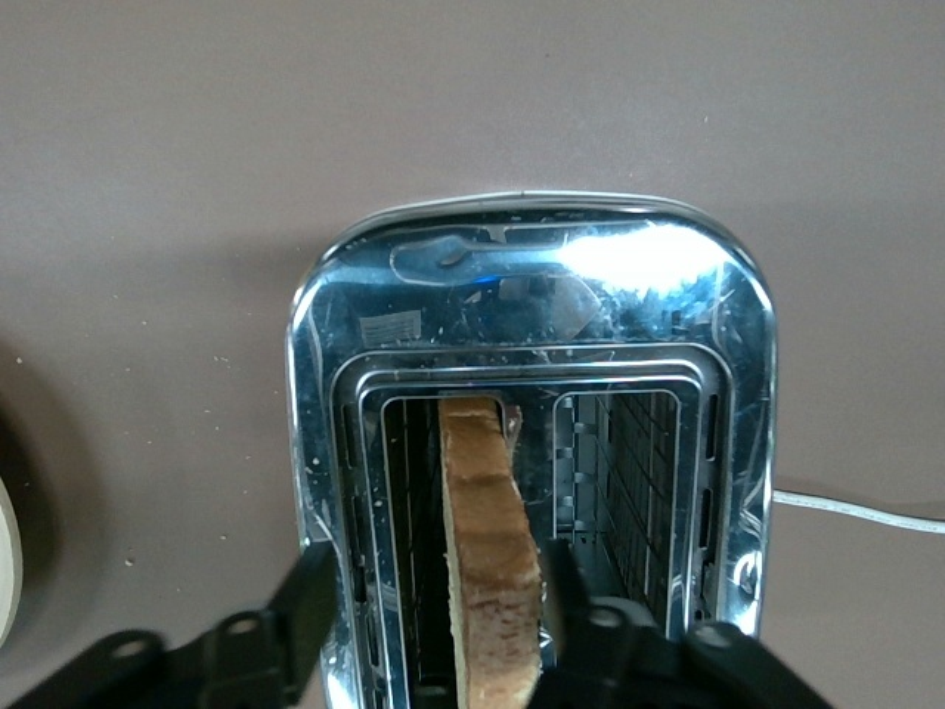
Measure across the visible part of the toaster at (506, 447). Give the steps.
Physical size ≈ 14.7 cm
Opposite edges: (294, 466), (773, 424)
Apparent size = sqrt((773 - 294)^2 + (466 - 424)^2) = 481 px
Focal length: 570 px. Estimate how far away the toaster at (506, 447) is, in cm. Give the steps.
Depth = focal length * physical size / apparent size = 570 * 14.7 / 481 = 17.4 cm
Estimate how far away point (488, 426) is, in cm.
17.9
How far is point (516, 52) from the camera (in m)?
0.311
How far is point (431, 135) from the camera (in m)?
0.323
